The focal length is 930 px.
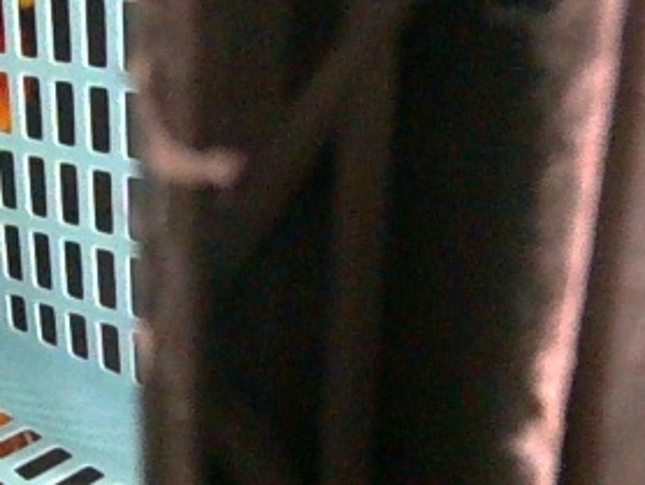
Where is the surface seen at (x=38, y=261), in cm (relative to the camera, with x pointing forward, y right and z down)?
(32.3, -9.9, 0.6)

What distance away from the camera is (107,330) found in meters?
0.317

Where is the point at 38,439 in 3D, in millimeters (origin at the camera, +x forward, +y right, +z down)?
(308, -95, 66)

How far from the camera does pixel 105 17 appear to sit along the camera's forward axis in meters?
0.280

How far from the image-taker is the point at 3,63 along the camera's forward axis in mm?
301

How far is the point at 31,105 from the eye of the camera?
0.996 ft

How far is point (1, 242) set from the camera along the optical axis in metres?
0.329

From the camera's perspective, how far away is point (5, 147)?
314mm

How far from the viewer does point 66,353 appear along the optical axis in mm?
327

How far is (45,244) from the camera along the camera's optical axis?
12.56 inches

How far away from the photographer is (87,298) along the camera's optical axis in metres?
0.316
